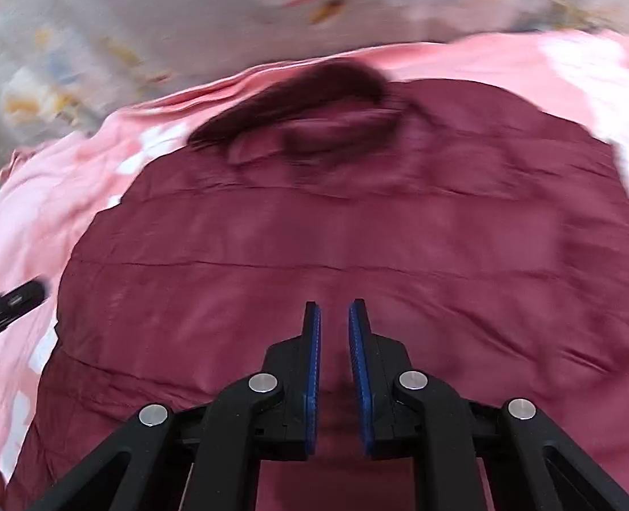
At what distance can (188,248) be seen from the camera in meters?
0.28

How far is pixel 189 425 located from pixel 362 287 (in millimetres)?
136

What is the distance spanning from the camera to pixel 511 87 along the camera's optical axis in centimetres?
26.7

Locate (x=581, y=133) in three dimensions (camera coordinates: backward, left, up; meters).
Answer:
(-0.190, -0.192, 0.084)

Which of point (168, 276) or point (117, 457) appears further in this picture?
point (168, 276)

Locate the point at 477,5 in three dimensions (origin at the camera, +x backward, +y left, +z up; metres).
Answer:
(-0.296, -0.184, 0.280)

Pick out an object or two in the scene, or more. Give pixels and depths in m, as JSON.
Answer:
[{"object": "maroon quilted jacket", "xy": [357, 242], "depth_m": 0.218}]

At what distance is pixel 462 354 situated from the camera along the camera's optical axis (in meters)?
0.15

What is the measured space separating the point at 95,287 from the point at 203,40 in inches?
12.34

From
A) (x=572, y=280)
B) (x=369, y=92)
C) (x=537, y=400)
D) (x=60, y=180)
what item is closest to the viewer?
(x=537, y=400)

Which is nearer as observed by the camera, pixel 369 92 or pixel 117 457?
pixel 117 457

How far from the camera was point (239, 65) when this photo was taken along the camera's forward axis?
408 millimetres

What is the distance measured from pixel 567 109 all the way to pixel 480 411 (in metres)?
0.29

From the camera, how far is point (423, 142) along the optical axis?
239mm

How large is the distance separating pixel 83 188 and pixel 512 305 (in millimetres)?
526

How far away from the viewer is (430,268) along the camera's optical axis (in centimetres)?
18.8

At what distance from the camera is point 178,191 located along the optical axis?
32.6cm

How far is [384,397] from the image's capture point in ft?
0.26
